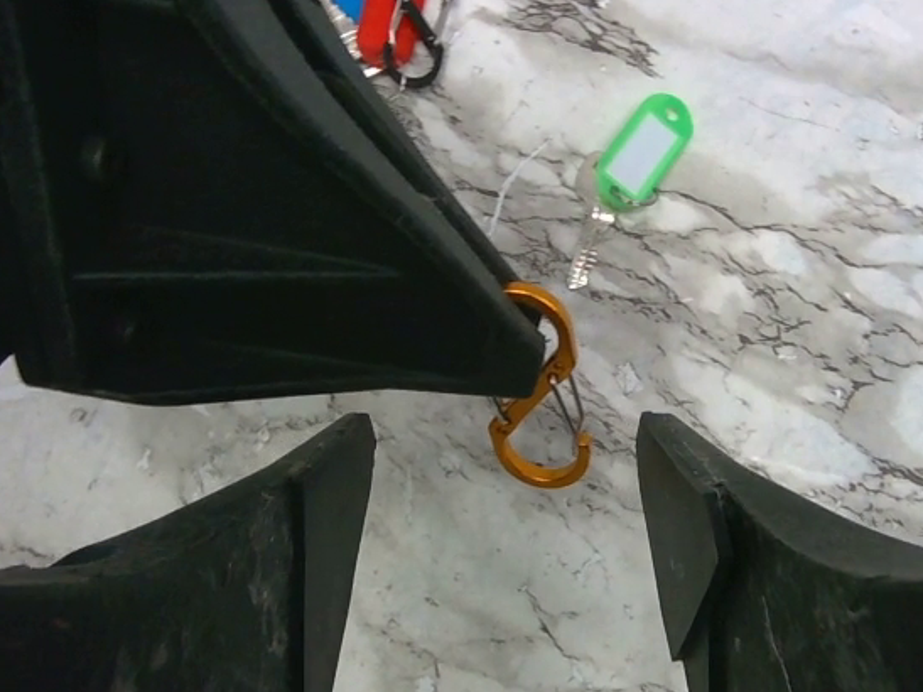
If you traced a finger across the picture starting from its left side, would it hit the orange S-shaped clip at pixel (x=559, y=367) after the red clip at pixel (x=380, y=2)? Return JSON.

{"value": "yes"}

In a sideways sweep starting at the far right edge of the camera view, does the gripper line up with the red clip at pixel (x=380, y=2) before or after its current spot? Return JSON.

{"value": "after"}

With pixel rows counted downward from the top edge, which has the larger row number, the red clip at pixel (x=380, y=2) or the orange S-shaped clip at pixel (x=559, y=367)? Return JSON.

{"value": "the orange S-shaped clip"}

